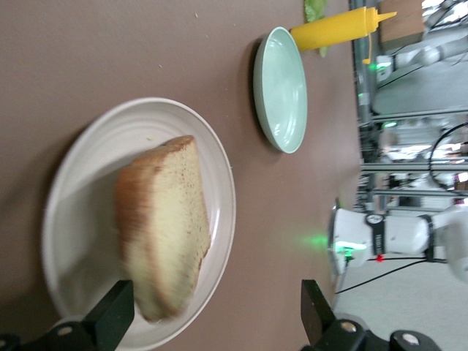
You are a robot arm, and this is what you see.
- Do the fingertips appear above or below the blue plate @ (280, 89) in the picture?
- Below.
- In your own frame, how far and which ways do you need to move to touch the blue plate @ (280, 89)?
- Right: 88 millimetres, up: 190 millimetres, forward: 357 millimetres.
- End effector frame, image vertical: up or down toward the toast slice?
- Up.
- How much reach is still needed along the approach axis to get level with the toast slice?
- 22 millimetres.
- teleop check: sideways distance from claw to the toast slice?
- Left: 37 millimetres.
